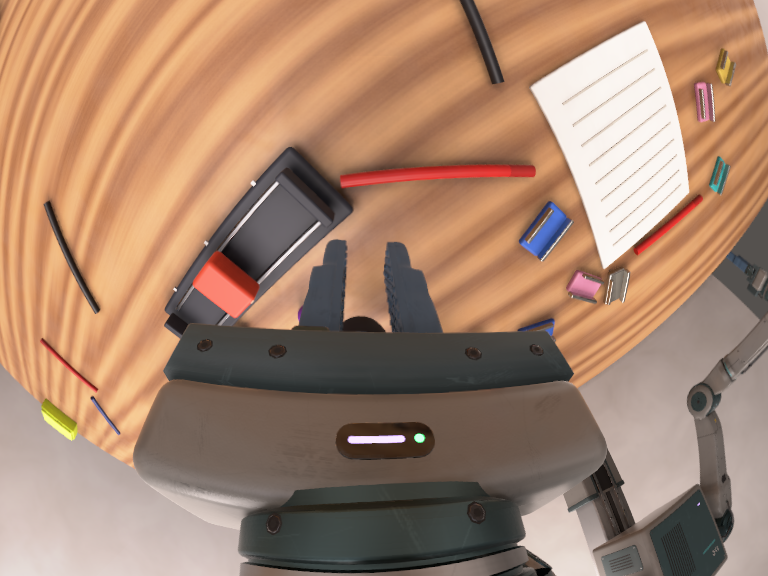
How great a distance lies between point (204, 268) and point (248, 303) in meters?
0.04

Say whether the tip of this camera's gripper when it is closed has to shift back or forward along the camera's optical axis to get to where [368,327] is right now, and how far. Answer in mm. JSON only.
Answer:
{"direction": "forward", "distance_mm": 54}

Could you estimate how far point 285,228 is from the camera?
0.22m

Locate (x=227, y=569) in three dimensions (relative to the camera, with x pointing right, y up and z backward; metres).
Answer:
(-0.828, -1.490, -0.892)

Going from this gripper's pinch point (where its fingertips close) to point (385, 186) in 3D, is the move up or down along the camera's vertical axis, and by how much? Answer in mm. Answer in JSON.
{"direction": "up", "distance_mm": 60}

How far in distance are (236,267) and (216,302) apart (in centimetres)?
3.3

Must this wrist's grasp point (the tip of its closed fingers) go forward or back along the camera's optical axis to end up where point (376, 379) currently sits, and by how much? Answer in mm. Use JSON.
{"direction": "back", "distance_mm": 97}

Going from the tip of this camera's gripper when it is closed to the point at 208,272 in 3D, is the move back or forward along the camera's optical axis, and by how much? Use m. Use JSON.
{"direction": "forward", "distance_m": 0.031}

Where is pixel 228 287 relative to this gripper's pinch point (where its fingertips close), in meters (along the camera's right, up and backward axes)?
(-0.108, -0.017, -0.040)

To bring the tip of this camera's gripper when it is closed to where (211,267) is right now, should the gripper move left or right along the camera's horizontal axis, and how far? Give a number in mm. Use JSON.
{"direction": "left", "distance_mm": 117}

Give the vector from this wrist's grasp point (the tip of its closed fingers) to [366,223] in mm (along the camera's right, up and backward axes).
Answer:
(-4, 34, -71)

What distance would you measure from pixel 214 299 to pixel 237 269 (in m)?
0.03

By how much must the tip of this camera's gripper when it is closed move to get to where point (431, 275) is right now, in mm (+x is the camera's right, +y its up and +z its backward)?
(53, -6, -104)

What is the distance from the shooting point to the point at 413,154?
20.4 cm

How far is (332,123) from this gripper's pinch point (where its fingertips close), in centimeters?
10.6

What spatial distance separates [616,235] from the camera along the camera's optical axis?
249 millimetres

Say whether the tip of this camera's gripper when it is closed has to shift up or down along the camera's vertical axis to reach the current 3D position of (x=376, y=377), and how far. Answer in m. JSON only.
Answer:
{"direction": "down", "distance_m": 0.038}

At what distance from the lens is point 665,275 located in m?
0.30

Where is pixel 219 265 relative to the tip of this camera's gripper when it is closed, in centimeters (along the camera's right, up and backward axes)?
(-11.3, -0.1, -3.5)

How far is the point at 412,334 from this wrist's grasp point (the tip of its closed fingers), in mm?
90
